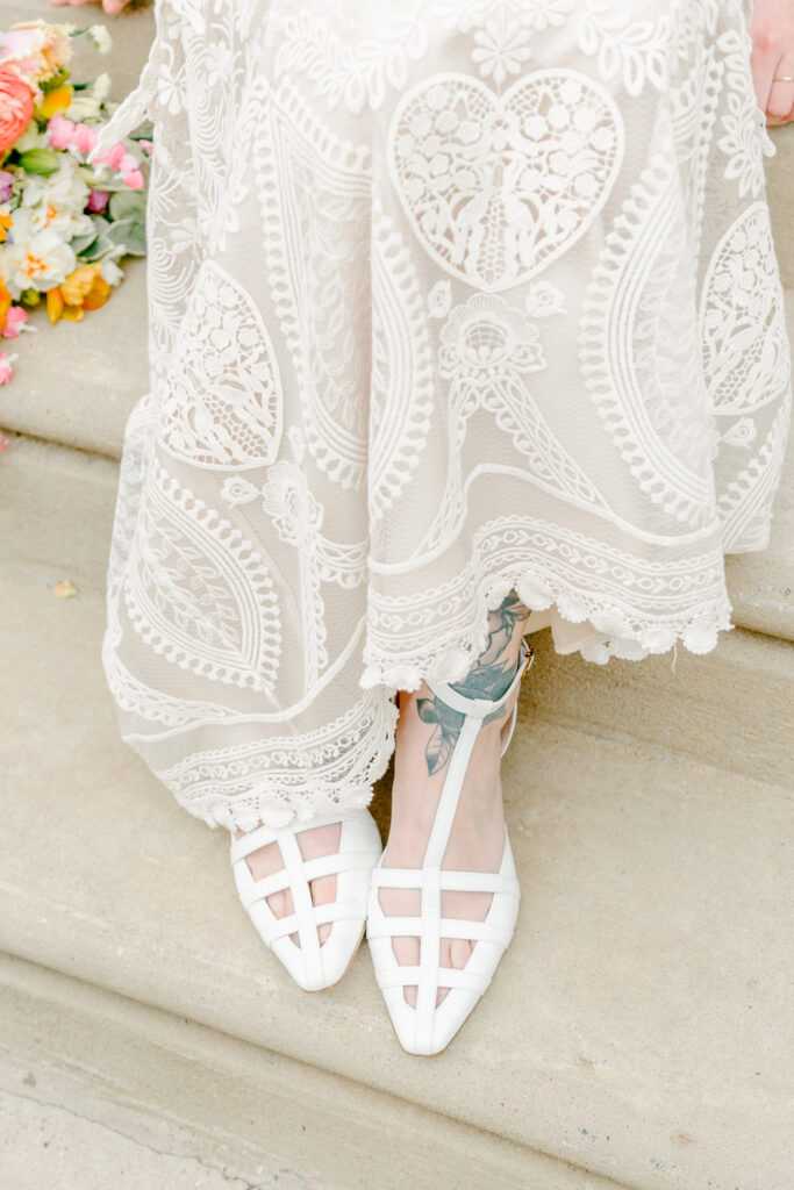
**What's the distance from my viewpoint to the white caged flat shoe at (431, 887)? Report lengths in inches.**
Around 34.5 in.

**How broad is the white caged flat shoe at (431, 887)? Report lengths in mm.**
82 mm or so.

